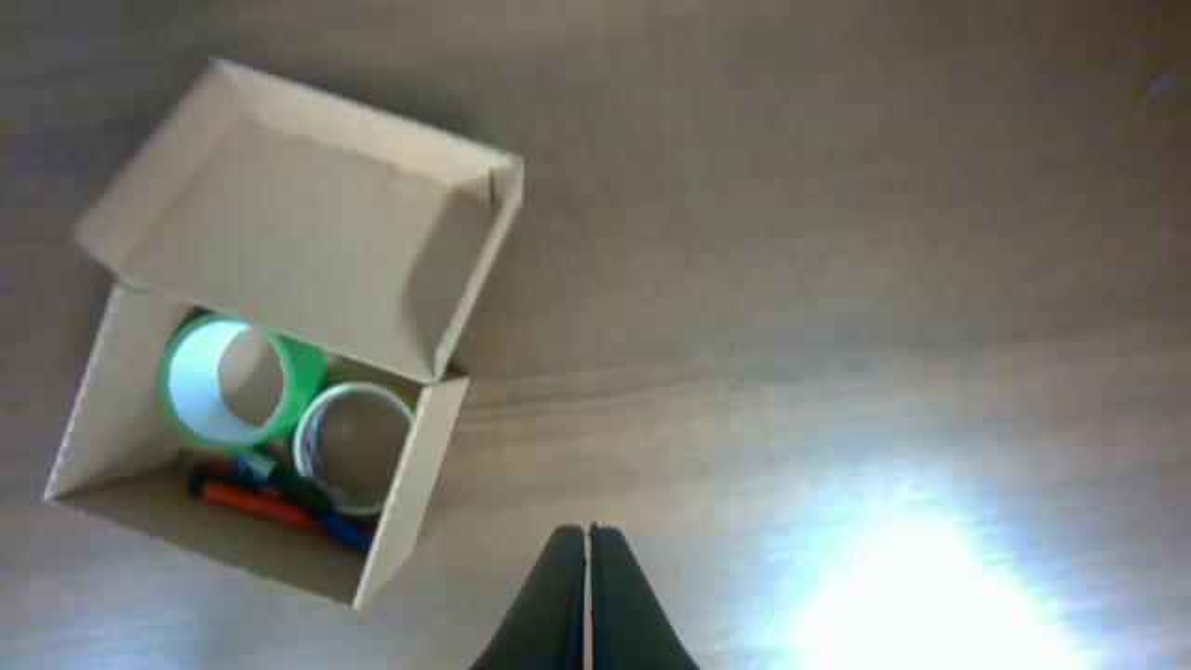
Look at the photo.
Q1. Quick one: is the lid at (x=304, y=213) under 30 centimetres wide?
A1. yes

